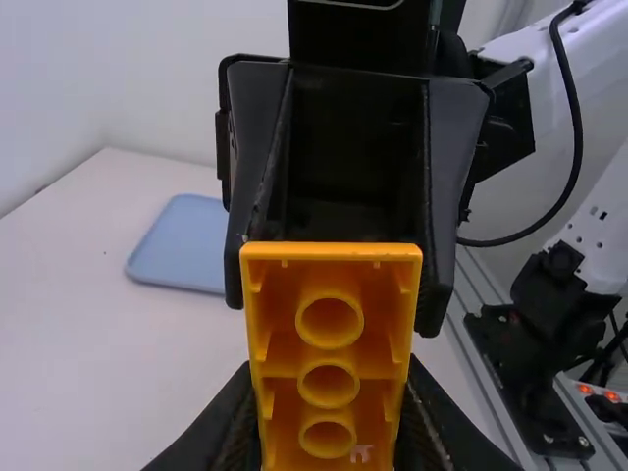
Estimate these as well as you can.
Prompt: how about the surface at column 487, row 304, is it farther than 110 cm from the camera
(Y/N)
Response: N

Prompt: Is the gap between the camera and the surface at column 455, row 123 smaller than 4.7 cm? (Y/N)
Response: N

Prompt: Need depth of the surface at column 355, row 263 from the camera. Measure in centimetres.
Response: approximately 7.3 cm

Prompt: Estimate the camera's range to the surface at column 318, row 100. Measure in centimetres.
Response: approximately 13.0 cm

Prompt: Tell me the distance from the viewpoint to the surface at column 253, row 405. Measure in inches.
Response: approximately 3.1 in

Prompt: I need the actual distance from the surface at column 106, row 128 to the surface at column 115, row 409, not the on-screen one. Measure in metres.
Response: approximately 0.690 m

